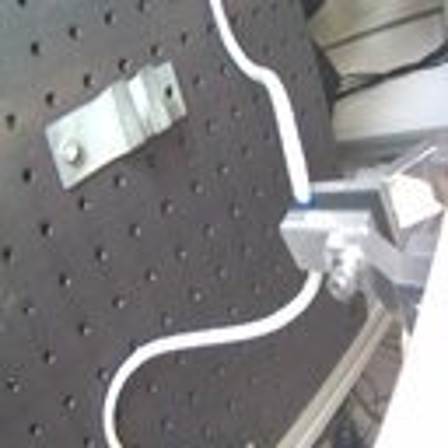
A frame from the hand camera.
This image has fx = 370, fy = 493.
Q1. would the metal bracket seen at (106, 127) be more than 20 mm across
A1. yes

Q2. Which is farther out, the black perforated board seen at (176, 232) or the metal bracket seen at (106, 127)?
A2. the black perforated board

